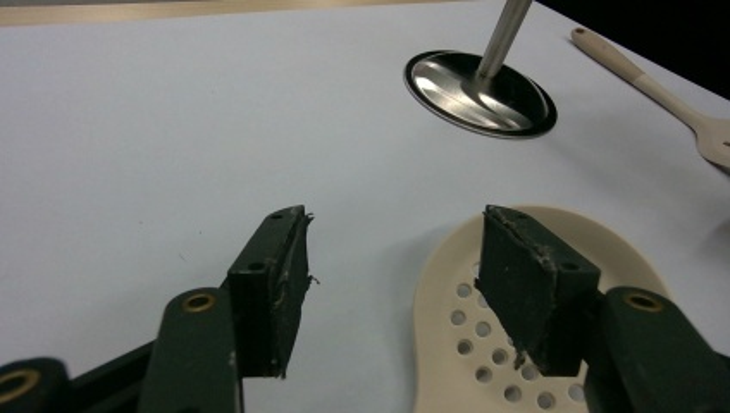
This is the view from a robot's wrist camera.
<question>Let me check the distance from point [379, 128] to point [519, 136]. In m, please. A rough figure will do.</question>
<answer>0.12 meters</answer>
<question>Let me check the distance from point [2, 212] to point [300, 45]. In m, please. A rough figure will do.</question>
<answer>0.26 meters</answer>
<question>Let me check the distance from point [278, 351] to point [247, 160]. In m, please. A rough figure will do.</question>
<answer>0.18 meters</answer>
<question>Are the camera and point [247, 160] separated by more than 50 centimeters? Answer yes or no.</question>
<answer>no</answer>
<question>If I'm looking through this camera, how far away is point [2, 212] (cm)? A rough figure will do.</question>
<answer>18 centimeters</answer>
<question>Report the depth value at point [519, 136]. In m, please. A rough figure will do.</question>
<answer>0.31 meters</answer>
